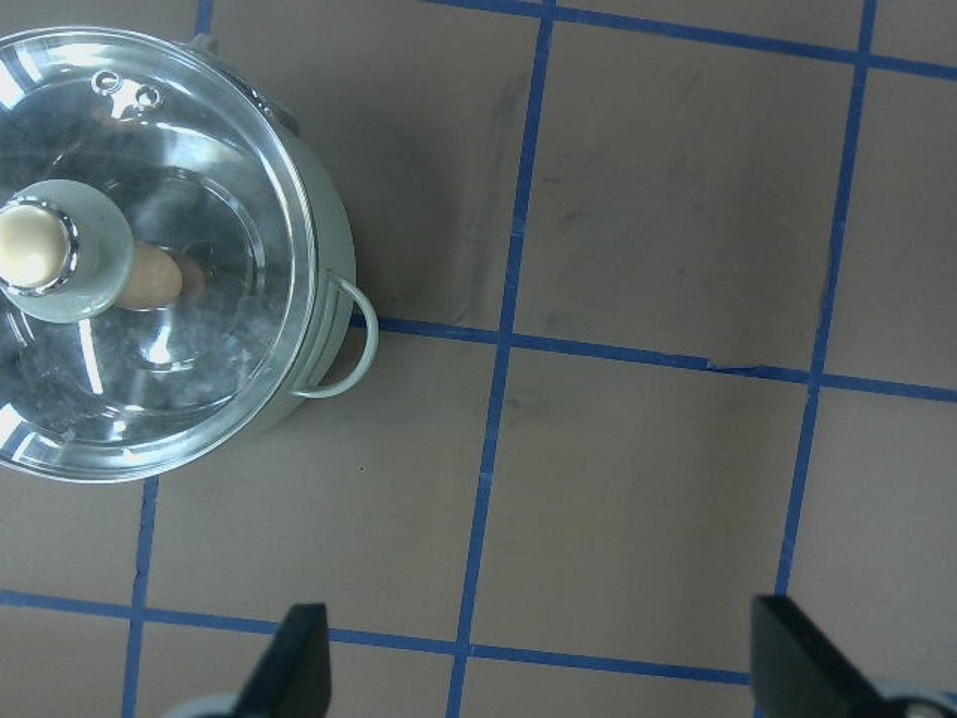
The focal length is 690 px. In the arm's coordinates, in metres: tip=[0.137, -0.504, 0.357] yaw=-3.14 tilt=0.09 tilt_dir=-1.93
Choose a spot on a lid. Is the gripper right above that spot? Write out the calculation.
Lid: pixel (138, 157)
Going straight down, the gripper lands at: (485, 432)
Error right in the image ~ -0.219 m
Error up in the image ~ 0.186 m
Image right, in the arm's axes = (cos(yaw), sin(yaw)) = (cos(-3.14), sin(-3.14)) = (-1.000, -0.002)
Image up, in the arm's axes = (-sin(yaw), cos(yaw)) = (0.002, -1.000)
Move = error right * image right + error up * image up = -0.219 * (-1.000, -0.002) + 0.186 * (0.002, -1.000) = (0.219, -0.186) m
Target = tip + move = (0.137, -0.504) + (0.219, -0.186) = (0.356, -0.690) m
Distance to move = sqrt(0.219**2 + (-0.186)**2) = 0.287 m
Lined up (within 0.02 m)? 0.287 >= 0.02, so no
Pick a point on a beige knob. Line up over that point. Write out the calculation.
Beige knob: pixel (35, 240)
Going straight down, the gripper lands at: (485, 432)
Error right in the image ~ -0.203 m
Error up in the image ~ 0.113 m
Image right, in the arm's axes = (cos(yaw), sin(yaw)) = (cos(-3.14), sin(-3.14)) = (-1.000, -0.002)
Image up, in the arm's axes = (-sin(yaw), cos(yaw)) = (0.002, -1.000)
Move = error right * image right + error up * image up = -0.203 * (-1.000, -0.002) + 0.113 * (0.002, -1.000) = (0.203, -0.113) m
Target = tip + move = (0.137, -0.504) + (0.203, -0.113) = (0.340, -0.617) m
Distance to move = sqrt(0.203**2 + (-0.113)**2) = 0.232 m
Lined up to begin with (within 0.02 m)? 0.232 >= 0.02, so no
